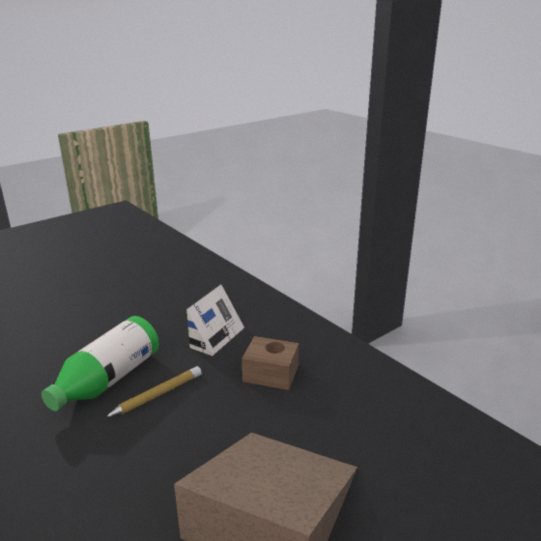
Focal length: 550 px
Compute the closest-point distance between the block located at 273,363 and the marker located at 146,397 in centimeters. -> 5.9 cm
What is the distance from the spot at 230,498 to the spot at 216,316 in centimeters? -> 36.9 cm
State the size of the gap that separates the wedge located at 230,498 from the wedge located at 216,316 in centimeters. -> 17.0 cm
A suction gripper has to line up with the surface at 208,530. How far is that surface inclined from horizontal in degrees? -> 90 degrees
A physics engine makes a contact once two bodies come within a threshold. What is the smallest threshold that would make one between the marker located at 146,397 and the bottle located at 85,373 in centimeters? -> 3.1 cm
